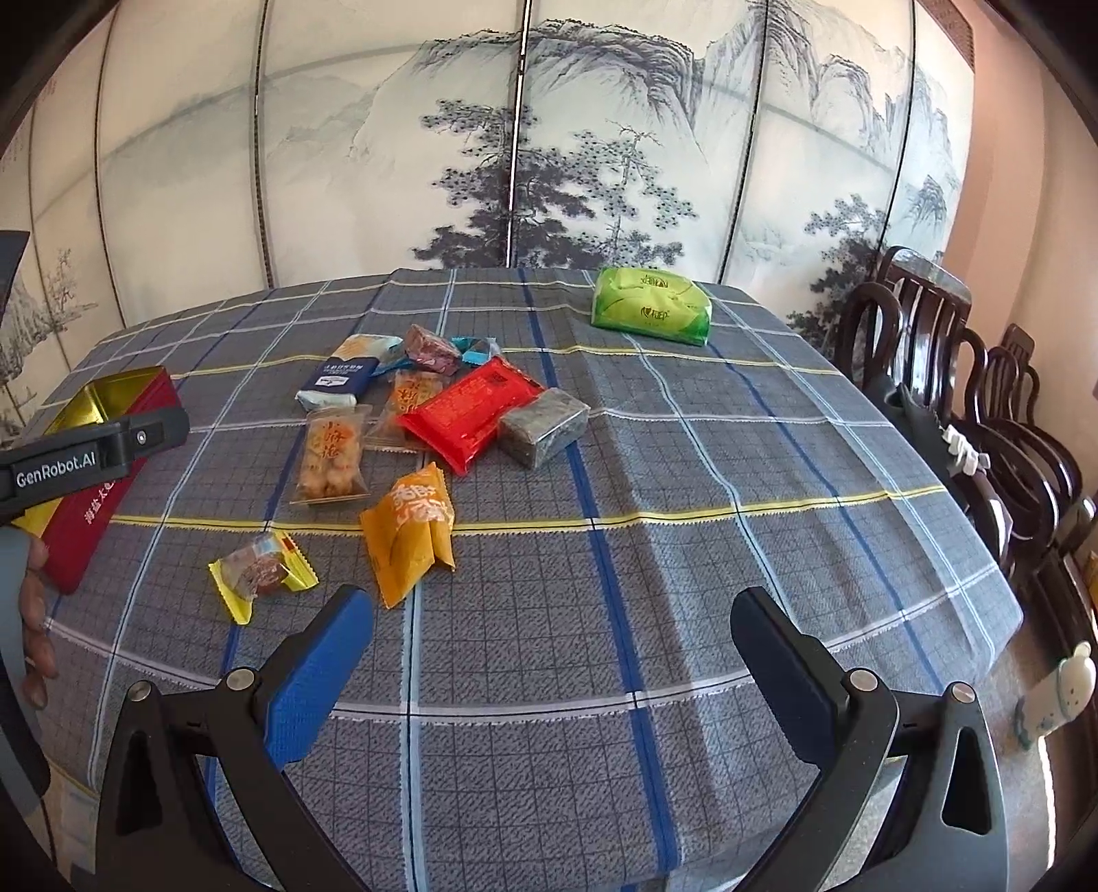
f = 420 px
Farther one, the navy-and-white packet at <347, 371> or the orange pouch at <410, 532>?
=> navy-and-white packet
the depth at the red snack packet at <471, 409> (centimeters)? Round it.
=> 30
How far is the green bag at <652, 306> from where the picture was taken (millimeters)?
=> 438
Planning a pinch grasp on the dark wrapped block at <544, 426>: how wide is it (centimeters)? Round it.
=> 4
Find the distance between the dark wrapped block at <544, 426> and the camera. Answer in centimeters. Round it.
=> 28
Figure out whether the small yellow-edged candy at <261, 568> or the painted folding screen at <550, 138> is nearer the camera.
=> small yellow-edged candy
